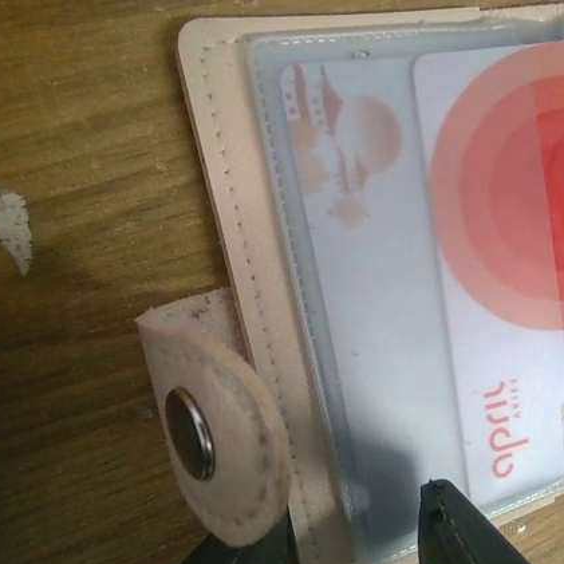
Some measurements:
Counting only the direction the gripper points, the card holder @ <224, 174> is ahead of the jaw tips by 0.018 metres.
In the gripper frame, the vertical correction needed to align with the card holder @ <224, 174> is 0.057 metres up.
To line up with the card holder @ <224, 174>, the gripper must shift left.
